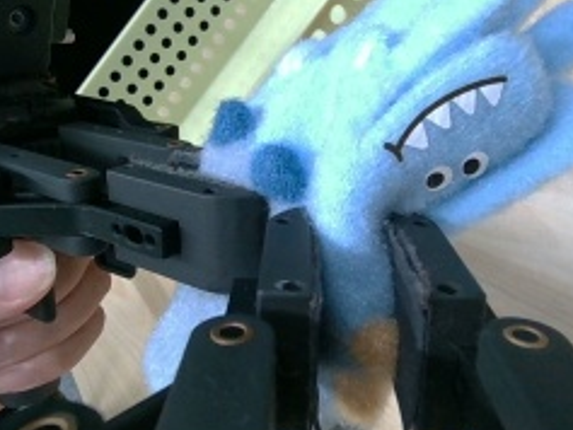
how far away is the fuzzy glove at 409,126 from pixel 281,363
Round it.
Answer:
5 cm
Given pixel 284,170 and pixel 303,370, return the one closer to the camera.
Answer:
Pixel 303,370
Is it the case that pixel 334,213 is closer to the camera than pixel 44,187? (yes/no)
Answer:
Yes
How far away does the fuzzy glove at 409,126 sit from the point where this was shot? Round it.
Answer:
9 cm
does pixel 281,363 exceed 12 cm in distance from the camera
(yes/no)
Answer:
No
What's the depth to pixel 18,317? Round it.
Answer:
18 cm
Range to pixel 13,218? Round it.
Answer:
12 cm
